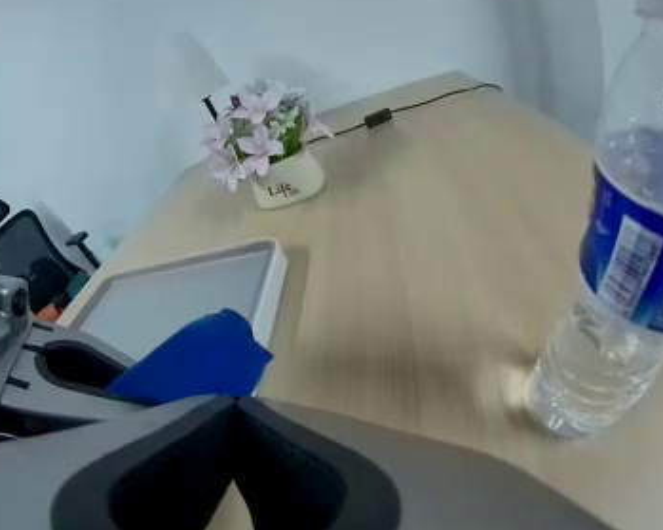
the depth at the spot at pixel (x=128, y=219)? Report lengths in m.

1.152 metres

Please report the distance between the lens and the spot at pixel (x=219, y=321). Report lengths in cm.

15.9 centimetres

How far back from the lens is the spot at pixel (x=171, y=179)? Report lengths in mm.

1022 millimetres

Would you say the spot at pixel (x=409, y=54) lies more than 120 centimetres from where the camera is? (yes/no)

no

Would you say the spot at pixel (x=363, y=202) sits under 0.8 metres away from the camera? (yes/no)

yes

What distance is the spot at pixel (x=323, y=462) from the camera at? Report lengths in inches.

2.6 inches

